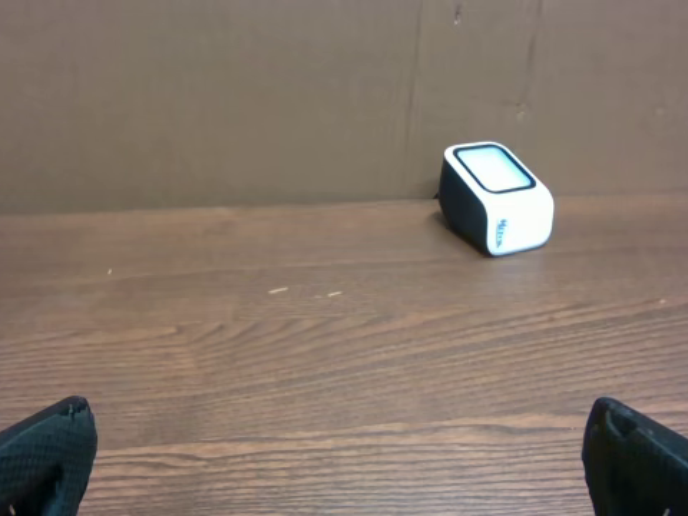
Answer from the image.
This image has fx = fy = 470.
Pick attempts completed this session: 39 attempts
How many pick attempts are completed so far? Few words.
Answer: 39 attempts
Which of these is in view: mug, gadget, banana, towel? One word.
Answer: Gadget
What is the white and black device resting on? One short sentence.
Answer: It is resting on a brown wood-grain table.
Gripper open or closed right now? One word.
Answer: Open
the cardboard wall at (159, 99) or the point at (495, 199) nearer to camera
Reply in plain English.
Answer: The closer one is the point at (495, 199).
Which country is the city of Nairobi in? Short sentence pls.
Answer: Nairobi is in Kenya.
